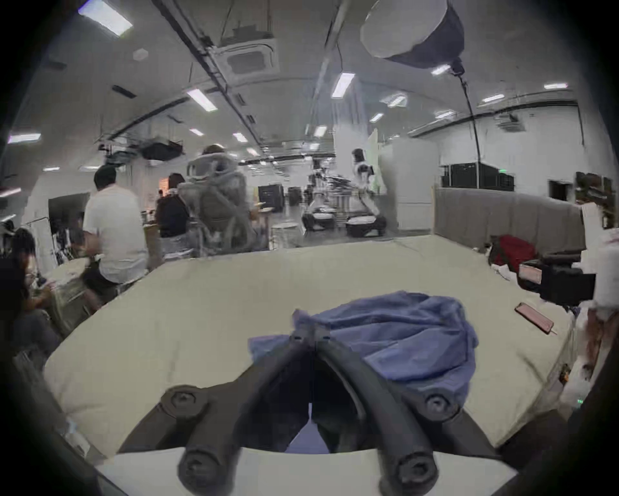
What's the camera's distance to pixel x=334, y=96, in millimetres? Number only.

3650

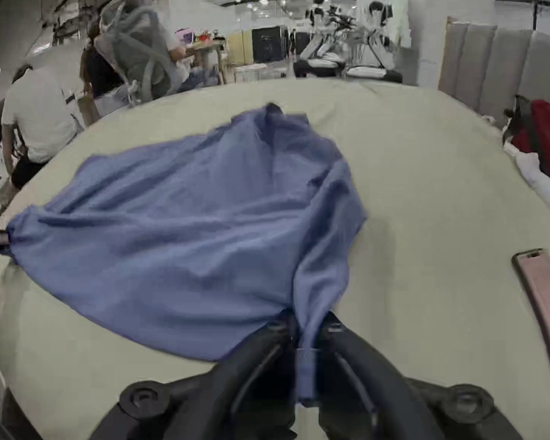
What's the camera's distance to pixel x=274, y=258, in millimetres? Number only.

141

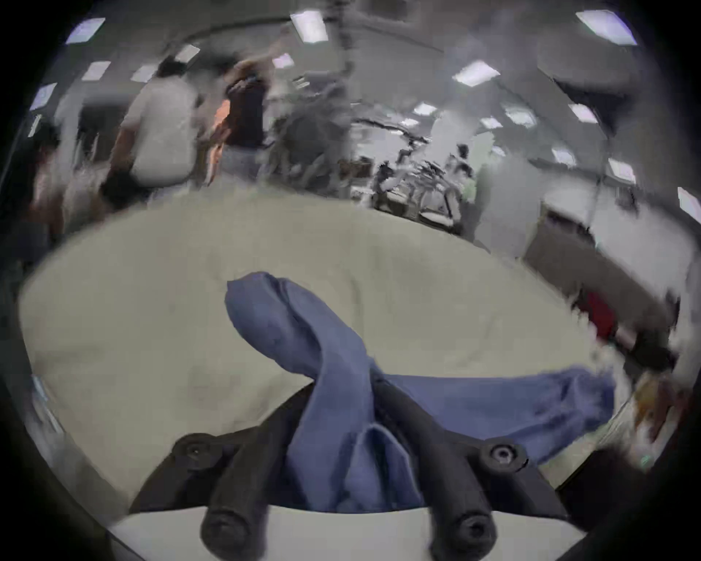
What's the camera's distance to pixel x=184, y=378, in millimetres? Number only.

146

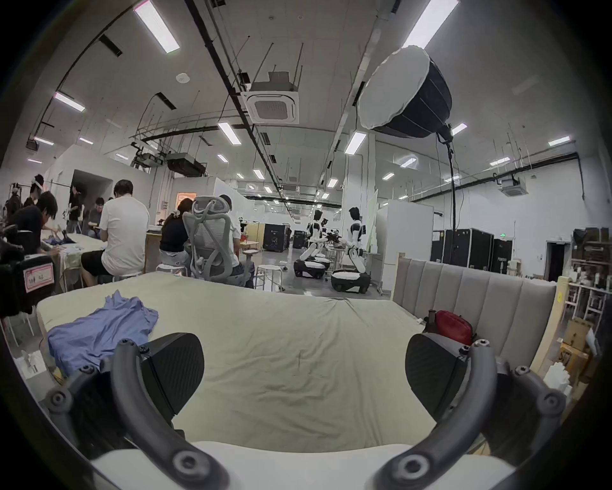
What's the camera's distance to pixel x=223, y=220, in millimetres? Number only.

1290

